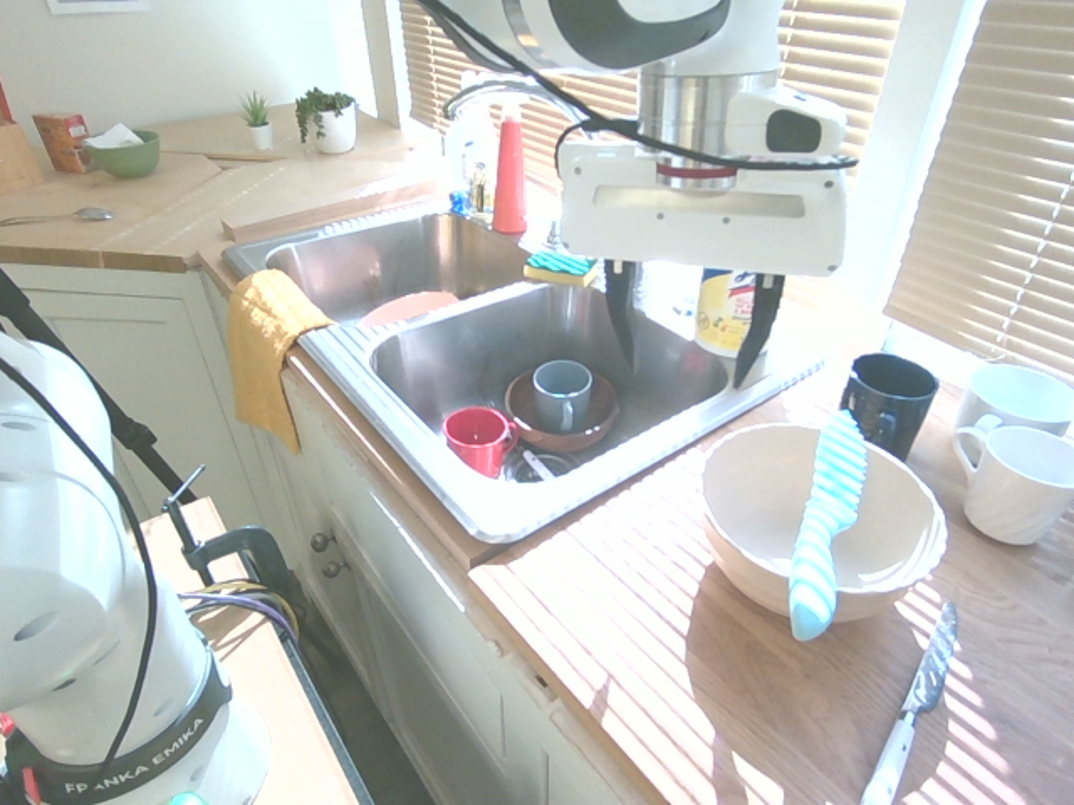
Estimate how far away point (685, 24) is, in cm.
33.4
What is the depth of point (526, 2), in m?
0.332
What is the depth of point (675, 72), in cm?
39.6
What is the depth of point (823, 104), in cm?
39.7
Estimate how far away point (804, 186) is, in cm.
41.4
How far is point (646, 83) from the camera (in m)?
0.405
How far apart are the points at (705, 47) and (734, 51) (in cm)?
1.7
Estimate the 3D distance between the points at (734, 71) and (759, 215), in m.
0.090
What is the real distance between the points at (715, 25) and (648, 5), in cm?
5.1
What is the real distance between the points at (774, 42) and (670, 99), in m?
0.066
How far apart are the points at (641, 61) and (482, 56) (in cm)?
12.6
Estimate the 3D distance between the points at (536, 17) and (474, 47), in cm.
10.1
